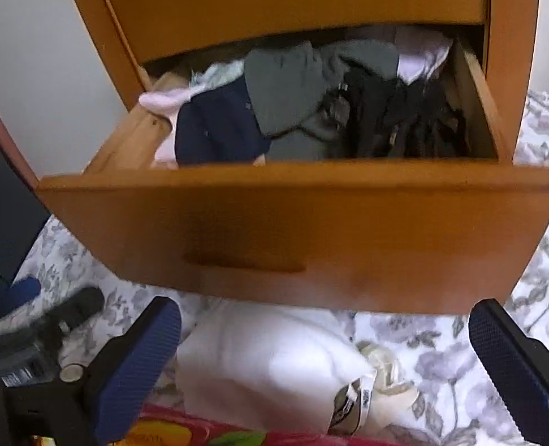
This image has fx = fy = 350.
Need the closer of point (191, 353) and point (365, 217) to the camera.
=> Point (365, 217)
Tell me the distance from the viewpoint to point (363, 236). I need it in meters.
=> 0.183 m
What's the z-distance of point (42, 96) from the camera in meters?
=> 1.049 m
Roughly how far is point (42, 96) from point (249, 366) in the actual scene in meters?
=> 1.289 m
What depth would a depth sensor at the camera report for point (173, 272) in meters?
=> 0.295 m
